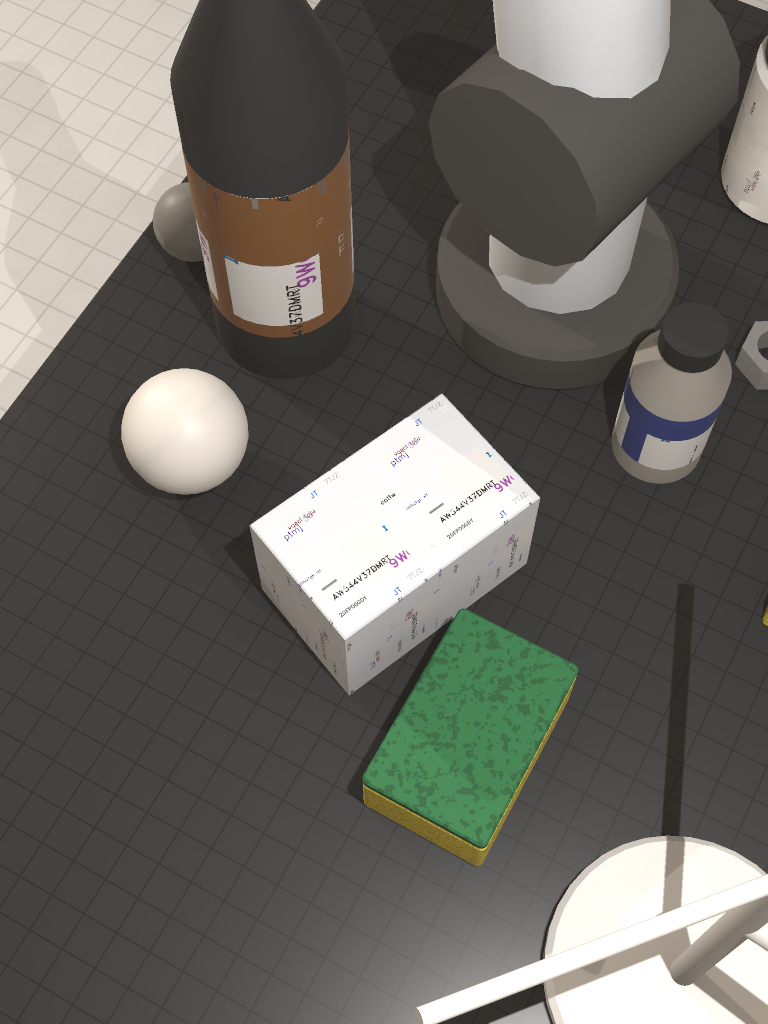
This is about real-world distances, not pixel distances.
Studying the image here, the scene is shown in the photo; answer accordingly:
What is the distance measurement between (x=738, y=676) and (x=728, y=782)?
0.174 ft

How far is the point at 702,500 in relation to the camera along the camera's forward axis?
0.73 metres

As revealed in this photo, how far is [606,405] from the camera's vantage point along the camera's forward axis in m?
0.76

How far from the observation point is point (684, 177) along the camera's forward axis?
0.83m

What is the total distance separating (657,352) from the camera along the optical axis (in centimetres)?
66.6

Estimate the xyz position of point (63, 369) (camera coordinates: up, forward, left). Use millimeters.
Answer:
(76, 769, 172)

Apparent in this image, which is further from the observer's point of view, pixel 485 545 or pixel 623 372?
pixel 623 372

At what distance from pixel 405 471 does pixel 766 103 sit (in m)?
0.28

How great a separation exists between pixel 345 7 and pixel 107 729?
47.6 cm

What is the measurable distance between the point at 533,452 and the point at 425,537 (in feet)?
0.41

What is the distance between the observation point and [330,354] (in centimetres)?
76.2

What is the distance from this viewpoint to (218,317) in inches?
29.45

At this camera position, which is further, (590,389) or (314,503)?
(590,389)

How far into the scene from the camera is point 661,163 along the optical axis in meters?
0.64

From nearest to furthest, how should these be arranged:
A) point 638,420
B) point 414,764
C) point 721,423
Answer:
point 414,764 < point 638,420 < point 721,423

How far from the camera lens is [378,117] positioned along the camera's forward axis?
0.85m

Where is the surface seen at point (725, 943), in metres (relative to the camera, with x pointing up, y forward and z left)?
(-0.159, 0.527, -0.125)
